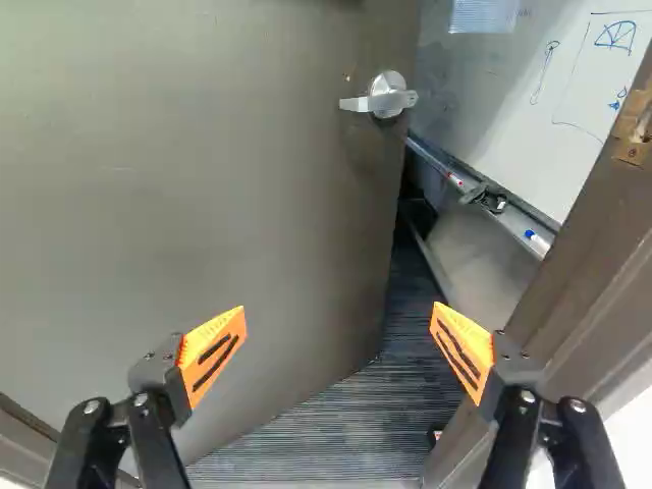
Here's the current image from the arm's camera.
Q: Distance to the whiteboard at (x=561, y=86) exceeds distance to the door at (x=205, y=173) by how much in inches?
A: 6.4
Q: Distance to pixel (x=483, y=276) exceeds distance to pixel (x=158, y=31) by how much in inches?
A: 31.7
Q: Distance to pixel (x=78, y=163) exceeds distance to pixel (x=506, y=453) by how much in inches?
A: 9.7
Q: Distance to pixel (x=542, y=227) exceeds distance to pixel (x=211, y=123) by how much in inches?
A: 10.6
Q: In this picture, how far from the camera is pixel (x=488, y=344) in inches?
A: 5.1
